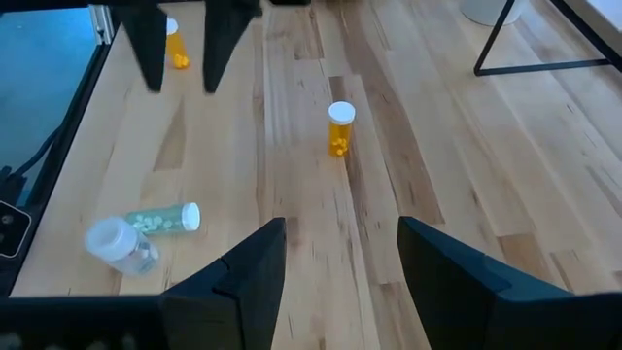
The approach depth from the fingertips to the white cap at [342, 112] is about 22 centimetres.
